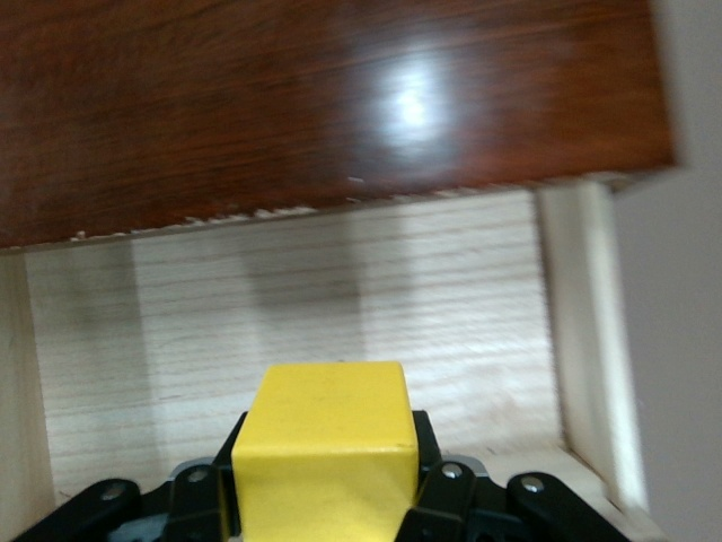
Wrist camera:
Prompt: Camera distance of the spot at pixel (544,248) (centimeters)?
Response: 27.6 centimeters

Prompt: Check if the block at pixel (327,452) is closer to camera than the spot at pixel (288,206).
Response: Yes

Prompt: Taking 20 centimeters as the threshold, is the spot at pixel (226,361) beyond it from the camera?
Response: Yes

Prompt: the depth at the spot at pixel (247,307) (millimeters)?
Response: 292 millimeters

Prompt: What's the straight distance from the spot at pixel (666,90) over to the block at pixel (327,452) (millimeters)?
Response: 173 millimeters

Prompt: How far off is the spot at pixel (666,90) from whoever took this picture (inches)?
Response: 6.3 inches

